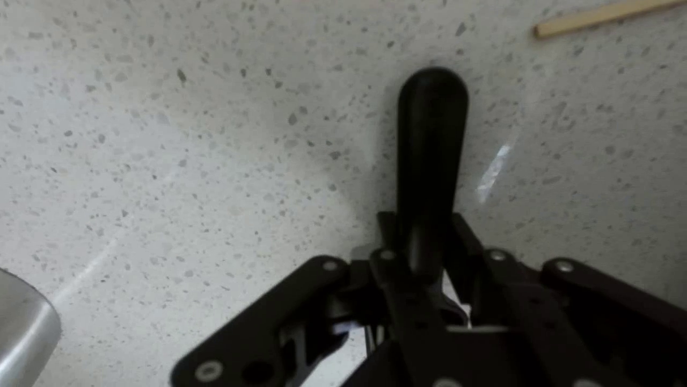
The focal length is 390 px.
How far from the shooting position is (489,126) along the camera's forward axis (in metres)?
0.15

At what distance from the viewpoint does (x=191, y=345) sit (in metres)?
0.23

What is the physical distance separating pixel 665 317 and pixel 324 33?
12.6 centimetres

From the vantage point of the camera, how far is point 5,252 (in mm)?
194

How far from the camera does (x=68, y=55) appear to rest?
0.14 metres

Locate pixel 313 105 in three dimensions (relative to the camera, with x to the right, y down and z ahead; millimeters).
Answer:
(-12, -33, 148)

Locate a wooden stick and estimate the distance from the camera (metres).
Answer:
(606,16), 0.126 metres

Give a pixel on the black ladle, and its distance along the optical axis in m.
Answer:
[432,140], 0.140 m

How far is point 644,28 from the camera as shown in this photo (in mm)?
129

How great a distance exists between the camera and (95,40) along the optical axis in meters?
0.14

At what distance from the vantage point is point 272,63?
140 millimetres

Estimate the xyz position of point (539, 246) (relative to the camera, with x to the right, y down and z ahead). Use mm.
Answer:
(88, 23, 179)

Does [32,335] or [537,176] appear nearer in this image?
[537,176]

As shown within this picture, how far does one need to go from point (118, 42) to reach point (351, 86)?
0.08m

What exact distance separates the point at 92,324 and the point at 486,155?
0.23 meters

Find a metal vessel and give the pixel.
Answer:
[24,329]

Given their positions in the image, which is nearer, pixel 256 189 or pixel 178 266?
pixel 256 189

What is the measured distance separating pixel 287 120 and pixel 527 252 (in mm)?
124

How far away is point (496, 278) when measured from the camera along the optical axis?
0.11 meters

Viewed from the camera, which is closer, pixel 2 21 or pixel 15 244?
pixel 2 21
